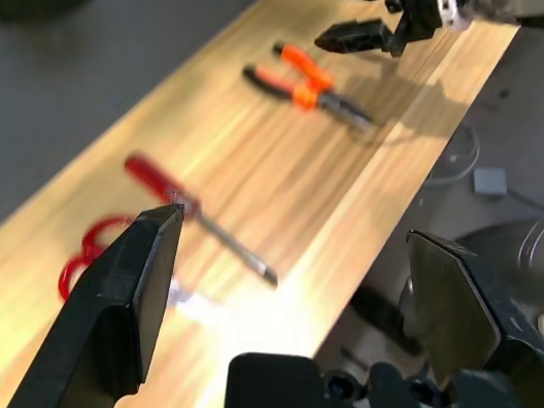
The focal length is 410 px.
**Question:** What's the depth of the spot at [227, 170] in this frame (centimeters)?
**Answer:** The depth is 39 cm.

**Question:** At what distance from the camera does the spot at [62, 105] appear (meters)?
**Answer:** Approximately 0.35 m.

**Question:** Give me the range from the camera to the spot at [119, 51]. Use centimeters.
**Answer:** The camera is 38 cm from the spot at [119, 51].

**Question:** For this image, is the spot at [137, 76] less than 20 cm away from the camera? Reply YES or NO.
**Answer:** NO

